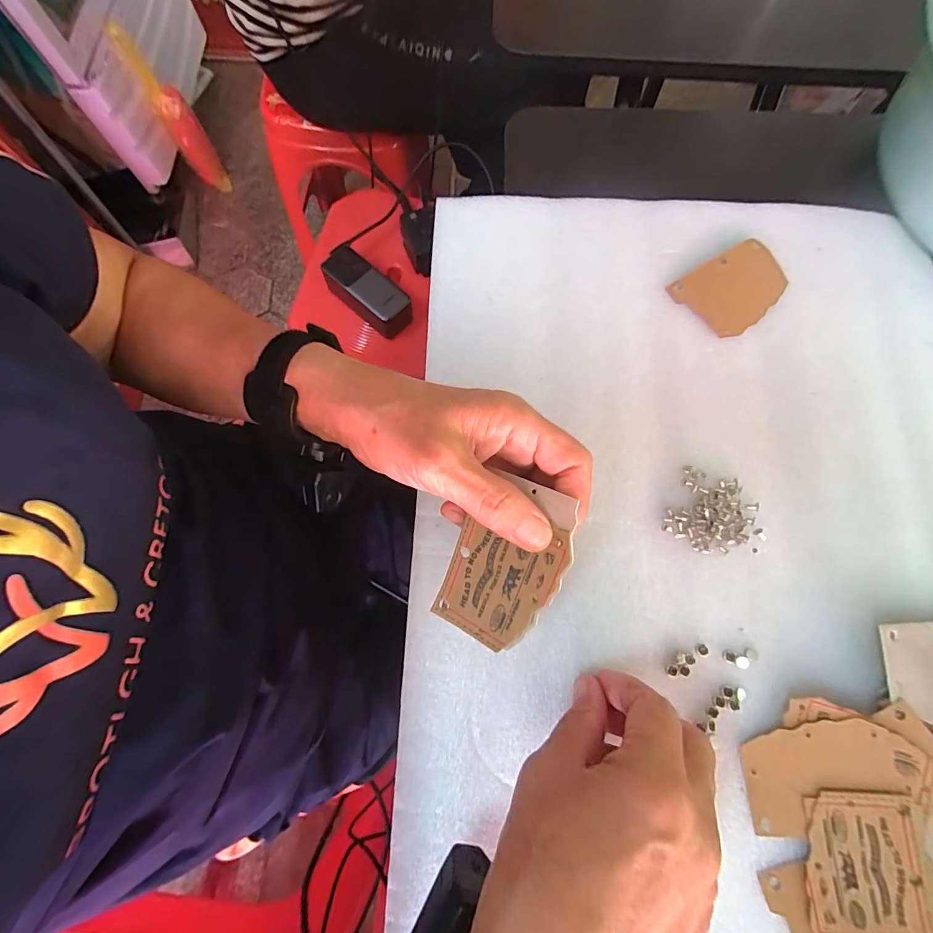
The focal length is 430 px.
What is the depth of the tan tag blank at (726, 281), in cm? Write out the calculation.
Edge pixels: (677, 303), (764, 245)
Actual size ~ 7.4 cm
Size in the image = sqrt((764 - 677)**2 + (303 - 245)**2) = 105 px
Distance = focal length * actual size / size in the image = 430 * 7.4 / 105 = 30.3 cm
